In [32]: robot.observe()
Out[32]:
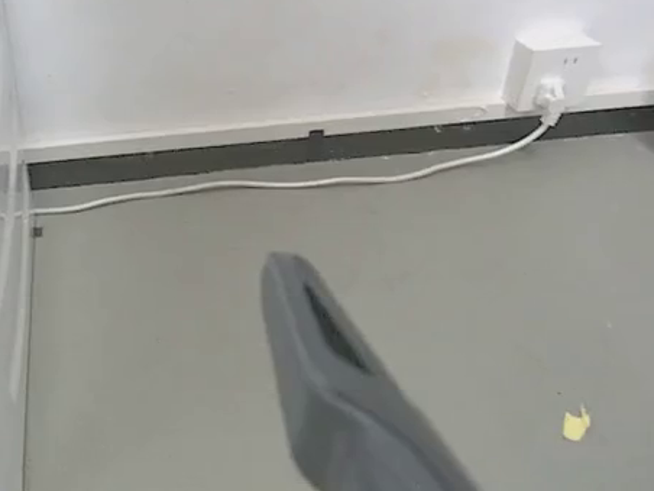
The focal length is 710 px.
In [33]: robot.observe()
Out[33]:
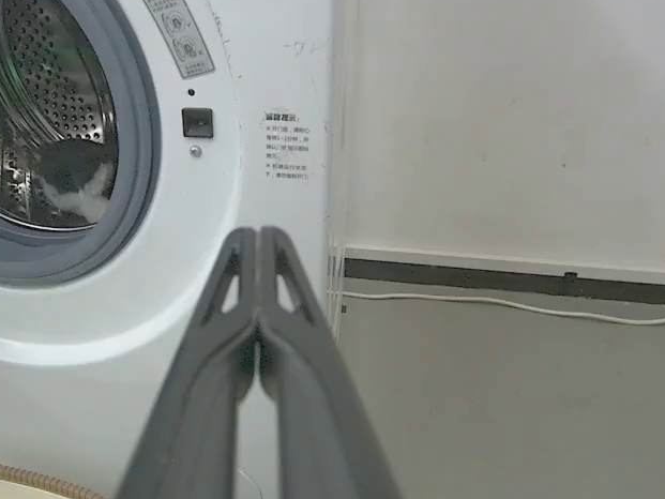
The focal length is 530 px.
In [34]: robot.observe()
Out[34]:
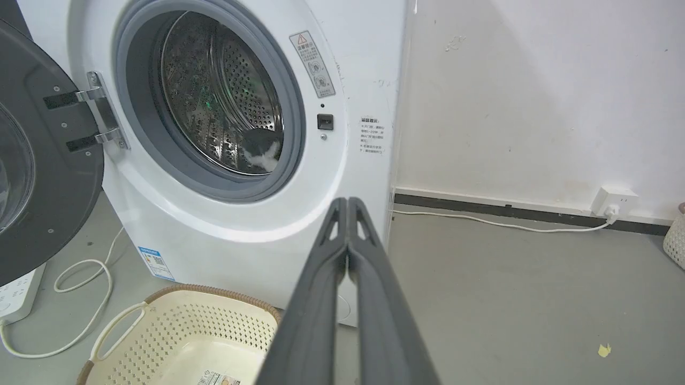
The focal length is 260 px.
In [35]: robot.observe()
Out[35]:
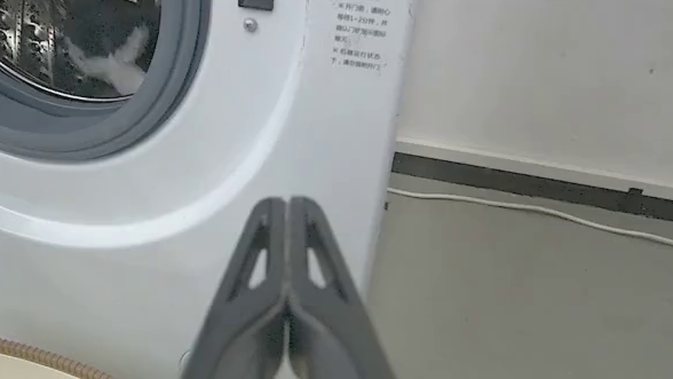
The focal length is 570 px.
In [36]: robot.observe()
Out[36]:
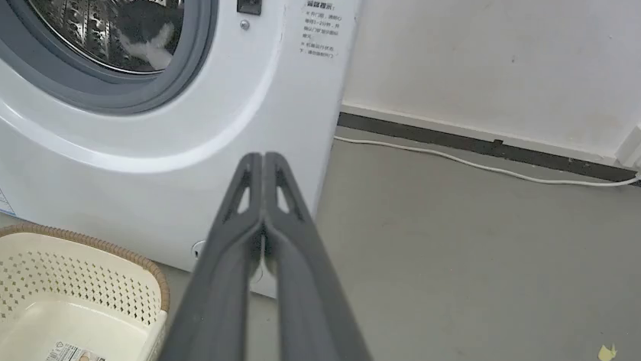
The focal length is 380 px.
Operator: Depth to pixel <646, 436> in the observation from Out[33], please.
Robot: 76.7 centimetres.
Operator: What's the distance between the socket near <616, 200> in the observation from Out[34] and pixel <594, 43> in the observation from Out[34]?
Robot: 47.7 centimetres.
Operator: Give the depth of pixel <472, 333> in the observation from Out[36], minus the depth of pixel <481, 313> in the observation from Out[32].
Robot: -16.1 centimetres.
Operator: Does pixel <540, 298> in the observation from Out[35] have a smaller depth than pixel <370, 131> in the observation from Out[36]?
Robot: Yes.
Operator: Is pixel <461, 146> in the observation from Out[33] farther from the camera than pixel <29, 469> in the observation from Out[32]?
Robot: Yes.
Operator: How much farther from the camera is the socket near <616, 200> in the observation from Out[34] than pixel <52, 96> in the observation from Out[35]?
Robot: 25.3 centimetres.
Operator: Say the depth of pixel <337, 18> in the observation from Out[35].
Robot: 32.0 centimetres.
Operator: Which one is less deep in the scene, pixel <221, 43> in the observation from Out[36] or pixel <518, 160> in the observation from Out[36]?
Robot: Pixel <221, 43> in the observation from Out[36].
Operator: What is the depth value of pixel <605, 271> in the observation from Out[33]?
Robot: 97.1 centimetres.
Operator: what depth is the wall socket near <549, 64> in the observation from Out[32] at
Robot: 100.7 centimetres.
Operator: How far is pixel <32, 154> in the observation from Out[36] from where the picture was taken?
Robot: 47.9 centimetres.
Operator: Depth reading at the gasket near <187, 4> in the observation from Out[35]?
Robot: 35.0 centimetres.
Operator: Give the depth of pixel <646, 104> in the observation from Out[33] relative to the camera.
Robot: 84.1 centimetres.
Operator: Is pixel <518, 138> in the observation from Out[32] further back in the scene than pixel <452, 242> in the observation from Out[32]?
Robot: Yes.
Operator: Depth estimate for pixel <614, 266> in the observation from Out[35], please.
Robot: 87.9 centimetres.
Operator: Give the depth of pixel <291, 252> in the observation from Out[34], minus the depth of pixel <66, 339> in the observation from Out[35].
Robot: -8.9 centimetres.
